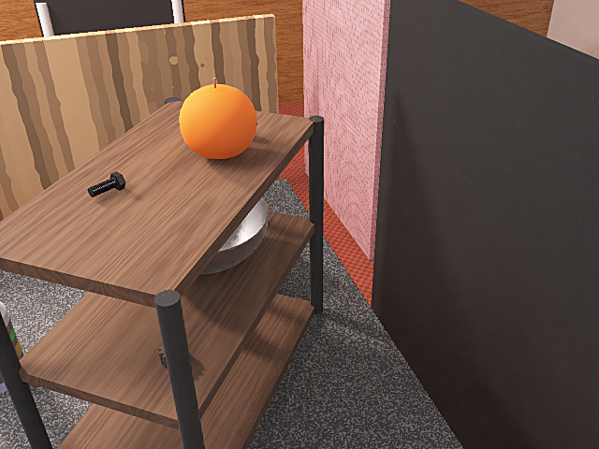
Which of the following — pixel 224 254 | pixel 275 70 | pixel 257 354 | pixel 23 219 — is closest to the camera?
pixel 23 219

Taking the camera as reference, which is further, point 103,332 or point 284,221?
point 284,221

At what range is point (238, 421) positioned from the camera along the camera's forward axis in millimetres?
700

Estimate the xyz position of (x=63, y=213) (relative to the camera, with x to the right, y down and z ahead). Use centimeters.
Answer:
(-21.5, -1.0, 54.6)

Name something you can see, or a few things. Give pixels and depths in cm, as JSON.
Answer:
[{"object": "bolt", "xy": [108, 185], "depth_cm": 56.8}]

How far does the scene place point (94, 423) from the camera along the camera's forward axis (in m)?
0.701

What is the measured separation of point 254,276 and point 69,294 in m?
0.376

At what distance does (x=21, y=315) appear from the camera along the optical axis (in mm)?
880

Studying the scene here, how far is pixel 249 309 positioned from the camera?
0.648 m

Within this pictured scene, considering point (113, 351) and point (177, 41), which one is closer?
point (113, 351)

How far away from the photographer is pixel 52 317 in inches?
34.48

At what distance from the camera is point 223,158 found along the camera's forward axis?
0.615m

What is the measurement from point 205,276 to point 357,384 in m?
0.240

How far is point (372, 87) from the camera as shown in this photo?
5.689 feet

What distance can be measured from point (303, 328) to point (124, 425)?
0.262 metres

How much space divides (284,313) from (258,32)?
55.0 centimetres

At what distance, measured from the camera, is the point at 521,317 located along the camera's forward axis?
0.894m

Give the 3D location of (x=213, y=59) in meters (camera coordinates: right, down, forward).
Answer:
(-0.158, -0.305, 1.112)
